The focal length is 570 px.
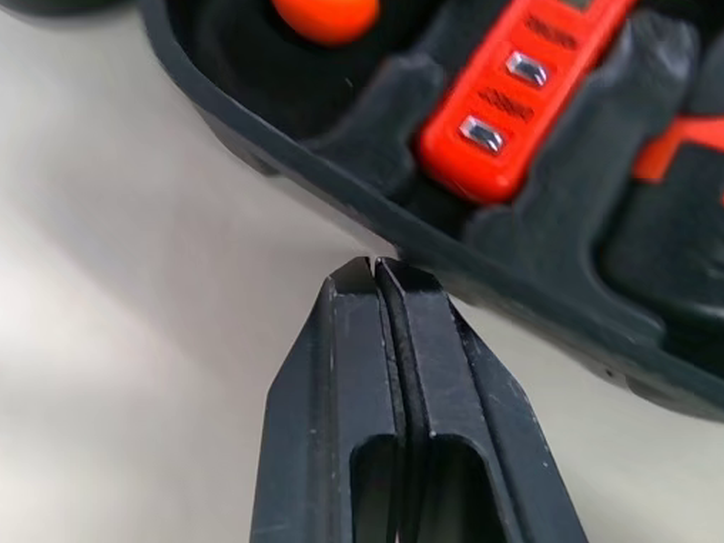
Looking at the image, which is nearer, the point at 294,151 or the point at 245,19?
the point at 294,151

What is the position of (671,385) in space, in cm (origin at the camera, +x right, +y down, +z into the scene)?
(4.3, 1.6, 8.0)

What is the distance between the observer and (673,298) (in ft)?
0.305

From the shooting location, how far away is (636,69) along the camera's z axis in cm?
9.9

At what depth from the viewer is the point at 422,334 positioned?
0.075 metres

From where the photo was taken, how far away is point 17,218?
0.108m

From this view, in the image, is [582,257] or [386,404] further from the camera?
[582,257]

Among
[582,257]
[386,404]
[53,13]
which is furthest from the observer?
[53,13]

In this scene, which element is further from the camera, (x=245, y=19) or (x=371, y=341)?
(x=245, y=19)

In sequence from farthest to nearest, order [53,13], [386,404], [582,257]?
[53,13] → [582,257] → [386,404]

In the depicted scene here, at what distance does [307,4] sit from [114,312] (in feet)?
0.223

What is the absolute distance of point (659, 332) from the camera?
87 mm

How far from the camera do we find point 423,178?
0.326 feet

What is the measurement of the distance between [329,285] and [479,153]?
0.034m

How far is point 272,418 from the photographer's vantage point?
63 mm

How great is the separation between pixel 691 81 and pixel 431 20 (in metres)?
0.048

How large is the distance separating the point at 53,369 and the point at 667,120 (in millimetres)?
119

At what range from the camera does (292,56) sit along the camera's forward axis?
10.9cm

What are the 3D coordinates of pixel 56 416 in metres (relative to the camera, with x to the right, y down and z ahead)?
(-0.057, 0.027, 0.102)

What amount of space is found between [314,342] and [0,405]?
0.069m

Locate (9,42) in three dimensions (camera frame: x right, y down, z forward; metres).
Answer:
(-0.074, -0.048, 0.111)

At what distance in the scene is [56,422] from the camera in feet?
0.333
